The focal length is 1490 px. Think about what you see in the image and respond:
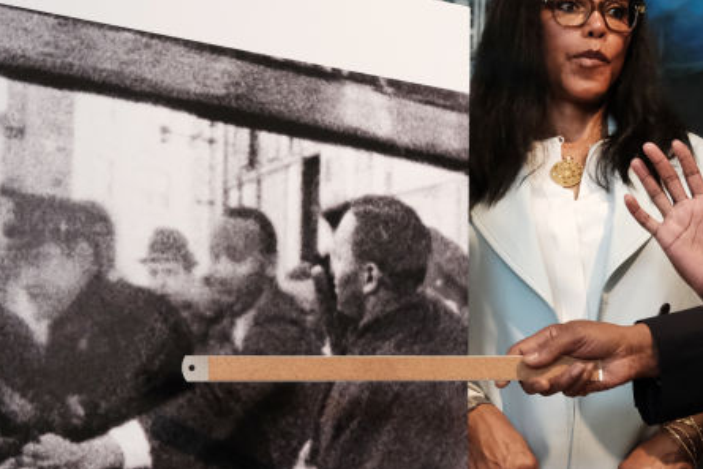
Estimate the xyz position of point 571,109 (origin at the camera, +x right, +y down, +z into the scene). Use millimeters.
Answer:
(361, -206, 2453)

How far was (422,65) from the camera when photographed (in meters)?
2.12

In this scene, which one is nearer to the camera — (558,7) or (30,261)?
(30,261)

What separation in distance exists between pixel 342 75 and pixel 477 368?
0.44 metres

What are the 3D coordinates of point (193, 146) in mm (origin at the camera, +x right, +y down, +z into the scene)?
(-199, -111, 1948)

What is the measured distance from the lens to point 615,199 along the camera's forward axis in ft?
7.73

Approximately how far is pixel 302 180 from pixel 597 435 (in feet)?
2.13

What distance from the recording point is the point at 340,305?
1997mm

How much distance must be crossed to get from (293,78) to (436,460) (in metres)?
0.55

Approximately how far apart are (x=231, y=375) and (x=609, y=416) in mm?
705

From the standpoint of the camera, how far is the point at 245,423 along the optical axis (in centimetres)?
193

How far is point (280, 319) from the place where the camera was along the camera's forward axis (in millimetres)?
1952

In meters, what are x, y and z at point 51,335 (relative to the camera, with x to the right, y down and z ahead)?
(-0.36, 0.12, 1.84)

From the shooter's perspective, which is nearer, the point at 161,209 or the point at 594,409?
the point at 161,209

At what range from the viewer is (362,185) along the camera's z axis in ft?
6.70

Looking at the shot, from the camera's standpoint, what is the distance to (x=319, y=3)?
2065mm

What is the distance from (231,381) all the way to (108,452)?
0.18 metres

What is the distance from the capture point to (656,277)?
2.35m

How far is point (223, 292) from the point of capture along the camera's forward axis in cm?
193

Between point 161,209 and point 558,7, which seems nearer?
point 161,209

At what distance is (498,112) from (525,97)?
2.0 inches
